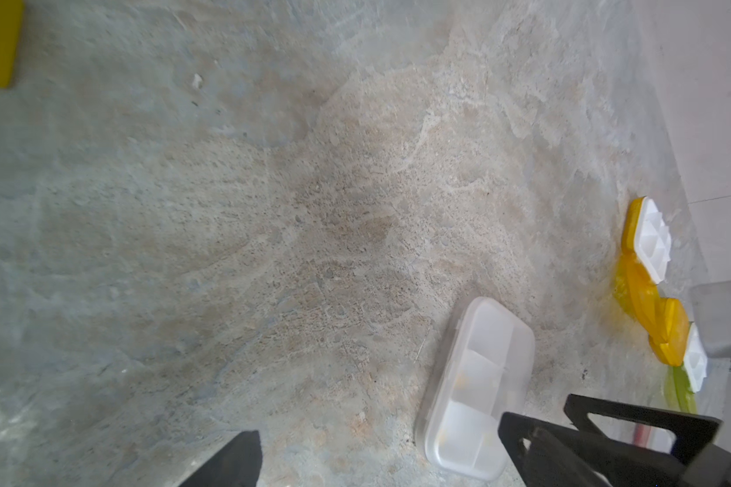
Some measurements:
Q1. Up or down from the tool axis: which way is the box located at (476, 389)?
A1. down

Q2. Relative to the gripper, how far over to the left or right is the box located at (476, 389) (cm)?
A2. right 5.4

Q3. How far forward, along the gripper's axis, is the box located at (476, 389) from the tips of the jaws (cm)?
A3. 7.5

